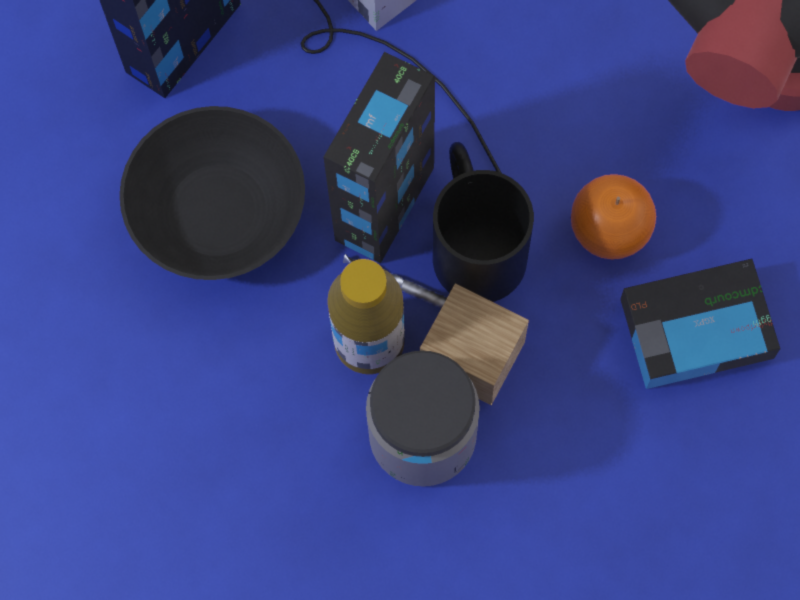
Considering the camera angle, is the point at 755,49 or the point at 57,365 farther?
the point at 57,365

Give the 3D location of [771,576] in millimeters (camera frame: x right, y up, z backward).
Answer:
(257, -191, -1310)

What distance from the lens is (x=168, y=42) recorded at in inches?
53.70

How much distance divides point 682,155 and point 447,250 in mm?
223

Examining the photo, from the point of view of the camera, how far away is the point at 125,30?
52.61 inches

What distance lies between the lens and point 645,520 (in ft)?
4.339

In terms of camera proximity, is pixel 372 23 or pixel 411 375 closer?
pixel 411 375

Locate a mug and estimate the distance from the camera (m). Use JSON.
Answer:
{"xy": [481, 230], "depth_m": 1.384}

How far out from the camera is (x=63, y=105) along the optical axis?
56.02 inches

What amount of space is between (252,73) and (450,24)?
155 mm

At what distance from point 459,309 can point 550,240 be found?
4.41 inches

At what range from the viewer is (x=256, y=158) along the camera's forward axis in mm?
1393

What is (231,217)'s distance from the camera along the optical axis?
1390 mm

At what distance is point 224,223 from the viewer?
1389 millimetres

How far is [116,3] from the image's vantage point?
1.296 meters

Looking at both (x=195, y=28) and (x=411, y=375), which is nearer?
(x=411, y=375)

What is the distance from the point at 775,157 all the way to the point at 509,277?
0.759 ft

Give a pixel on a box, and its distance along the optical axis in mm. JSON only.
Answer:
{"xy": [381, 156], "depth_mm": 1228}

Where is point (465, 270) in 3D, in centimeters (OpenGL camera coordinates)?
(4.5, 2.0, -130.6)
